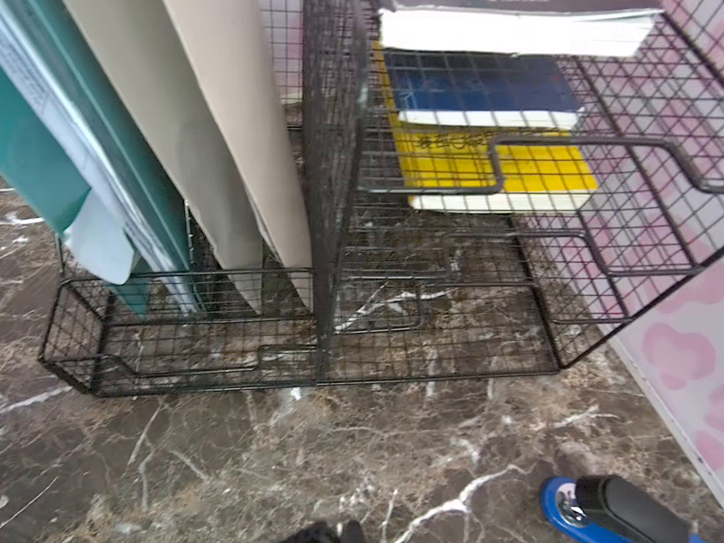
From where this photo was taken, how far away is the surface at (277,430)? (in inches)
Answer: Maybe 12.4 in.
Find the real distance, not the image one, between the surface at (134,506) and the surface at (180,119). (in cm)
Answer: Looks like 24.7 cm.
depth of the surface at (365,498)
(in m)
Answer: About 0.299 m from the camera.
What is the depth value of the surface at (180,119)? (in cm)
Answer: It's roughly 23.0 cm from the lens.
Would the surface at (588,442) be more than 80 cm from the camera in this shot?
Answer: No.
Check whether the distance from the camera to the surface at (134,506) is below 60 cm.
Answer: Yes.
